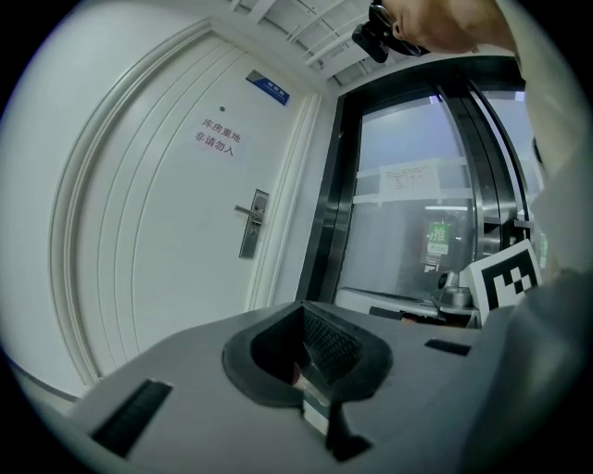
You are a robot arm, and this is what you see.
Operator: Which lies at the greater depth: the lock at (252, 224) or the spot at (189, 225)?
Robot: the lock at (252, 224)
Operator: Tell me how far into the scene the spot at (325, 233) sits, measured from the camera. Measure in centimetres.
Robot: 81.8 cm
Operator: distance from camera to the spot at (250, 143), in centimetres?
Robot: 59.4 cm
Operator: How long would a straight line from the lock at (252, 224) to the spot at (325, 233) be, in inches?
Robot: 16.6 in
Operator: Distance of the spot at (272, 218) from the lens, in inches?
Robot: 26.6 in
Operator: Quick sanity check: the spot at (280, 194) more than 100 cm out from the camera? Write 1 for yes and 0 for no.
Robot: 0
